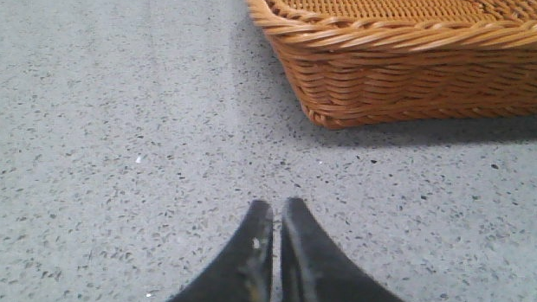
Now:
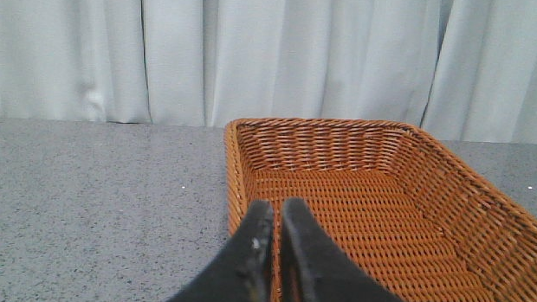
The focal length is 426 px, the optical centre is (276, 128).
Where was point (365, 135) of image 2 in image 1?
out of view
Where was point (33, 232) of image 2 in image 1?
[22, 20]
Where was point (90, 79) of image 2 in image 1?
out of view
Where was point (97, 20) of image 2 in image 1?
out of view
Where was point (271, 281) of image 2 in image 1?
on the gripper
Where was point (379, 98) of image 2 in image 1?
out of view
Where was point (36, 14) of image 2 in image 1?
out of view
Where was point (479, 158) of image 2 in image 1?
out of view
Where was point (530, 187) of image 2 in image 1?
out of view
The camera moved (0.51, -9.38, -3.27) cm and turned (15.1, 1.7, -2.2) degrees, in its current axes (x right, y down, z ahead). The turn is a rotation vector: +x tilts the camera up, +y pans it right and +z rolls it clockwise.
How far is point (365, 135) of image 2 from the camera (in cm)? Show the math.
Match in image 1: out of view, so can't triangulate
Depth ≈ 52.9 cm
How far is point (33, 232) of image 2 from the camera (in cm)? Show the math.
Match in image 1: (22, 20)
Lens distortion: small
With the camera's turn undone = (22, 20) rotated by (-15.1, -1.7, 2.2) degrees = (16, 124)
Parallax in y = 124 − 232 = -108 px
Pixels from centre = 124 − 128 = -4 px
Depth = (focal length × move down − pixels from centre × move ahead) ÷ parallax = (426 × (-9.38) − (-4) × (-3.27)) ÷ (-108) = (-3995.88 − 13.08) ÷ (-108) = -4008.96 ÷ (-108) = 37.1 cm
